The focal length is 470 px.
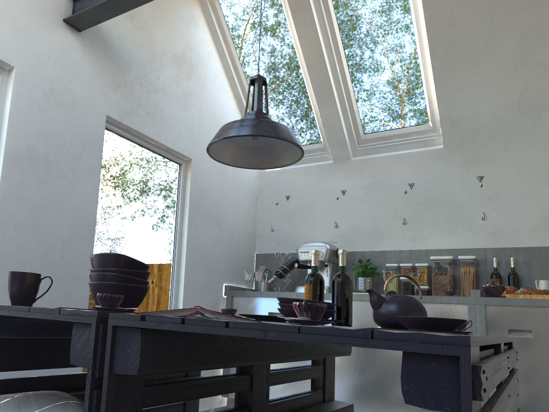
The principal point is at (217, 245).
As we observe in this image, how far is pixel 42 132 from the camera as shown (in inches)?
110

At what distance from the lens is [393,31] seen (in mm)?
3782

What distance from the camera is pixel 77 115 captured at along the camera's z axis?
3022 mm

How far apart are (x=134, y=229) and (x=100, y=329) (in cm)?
242

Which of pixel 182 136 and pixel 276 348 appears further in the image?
pixel 182 136

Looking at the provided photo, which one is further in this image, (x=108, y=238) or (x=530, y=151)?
(x=530, y=151)

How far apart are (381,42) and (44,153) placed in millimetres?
2858

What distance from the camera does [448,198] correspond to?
3928 millimetres

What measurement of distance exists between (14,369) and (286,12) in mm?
3612

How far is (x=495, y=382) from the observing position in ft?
2.93

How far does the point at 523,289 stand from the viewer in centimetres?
320

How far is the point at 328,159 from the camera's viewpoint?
4658mm

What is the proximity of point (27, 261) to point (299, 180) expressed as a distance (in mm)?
2916

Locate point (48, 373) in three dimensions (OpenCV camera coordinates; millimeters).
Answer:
(-1000, 750, 2768)

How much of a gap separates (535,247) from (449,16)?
5.95 ft

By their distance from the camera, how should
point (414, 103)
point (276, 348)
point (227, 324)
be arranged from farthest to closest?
point (414, 103)
point (276, 348)
point (227, 324)

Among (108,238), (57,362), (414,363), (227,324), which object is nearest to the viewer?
(414,363)

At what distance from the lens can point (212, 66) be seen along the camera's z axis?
4.35 meters

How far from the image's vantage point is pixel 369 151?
441 centimetres

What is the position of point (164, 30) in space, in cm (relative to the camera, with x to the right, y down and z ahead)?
(-40, -174, 379)

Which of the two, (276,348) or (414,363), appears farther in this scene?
(276,348)

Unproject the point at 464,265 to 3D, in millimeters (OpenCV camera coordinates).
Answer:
(1933, 150, 3667)

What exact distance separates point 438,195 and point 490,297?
1132mm
